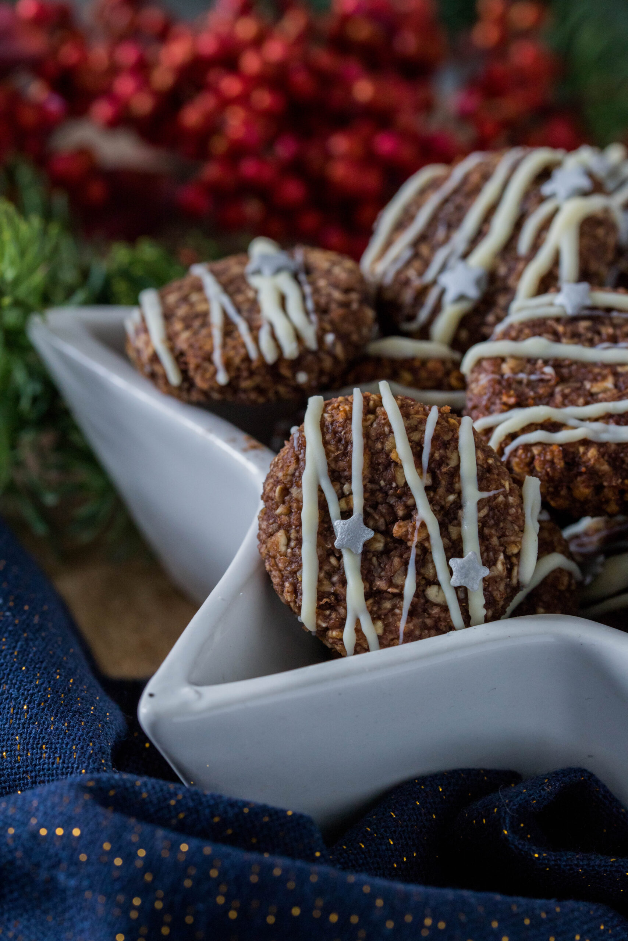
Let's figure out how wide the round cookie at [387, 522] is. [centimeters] Around 5.1cm.
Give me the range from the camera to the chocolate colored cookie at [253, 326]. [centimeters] Around 28.5cm.
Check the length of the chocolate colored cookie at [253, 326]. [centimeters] Around 5.5cm.
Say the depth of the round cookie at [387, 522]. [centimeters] Around 24.4cm.
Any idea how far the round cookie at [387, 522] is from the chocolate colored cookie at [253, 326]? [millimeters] Around 64mm.
